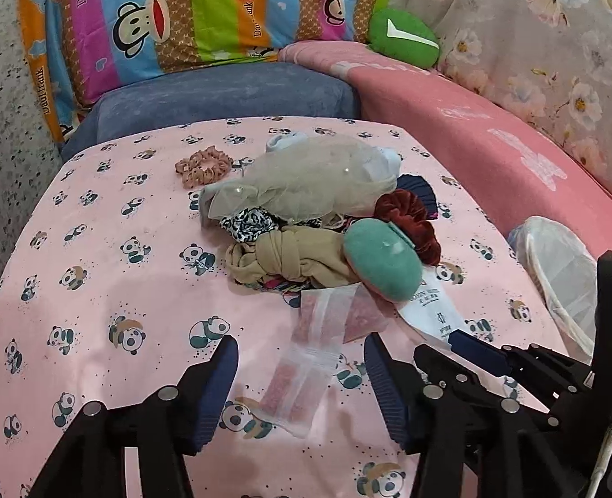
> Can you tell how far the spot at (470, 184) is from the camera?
20.6 in from the camera.
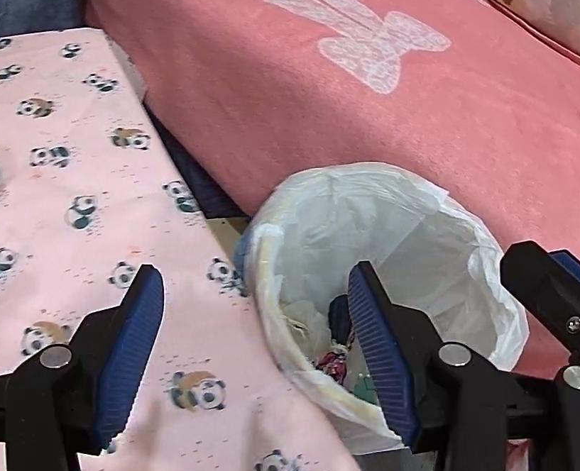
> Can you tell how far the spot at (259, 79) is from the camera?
19.1 in from the camera.
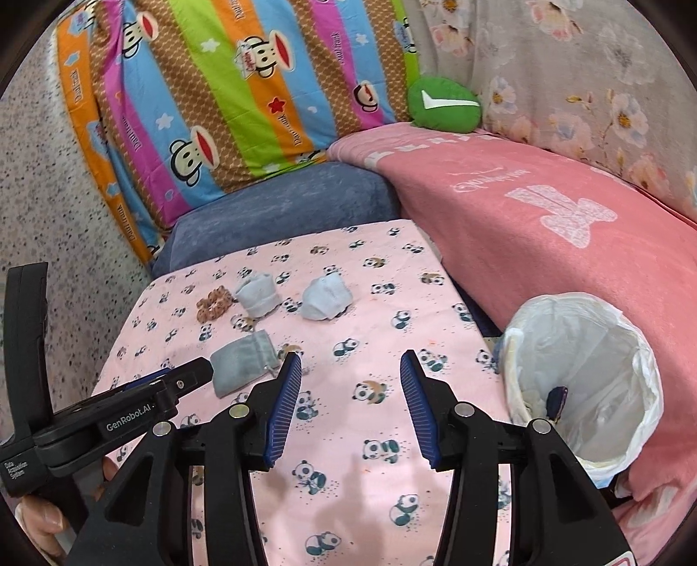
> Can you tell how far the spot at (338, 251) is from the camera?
19.3 in from the camera.
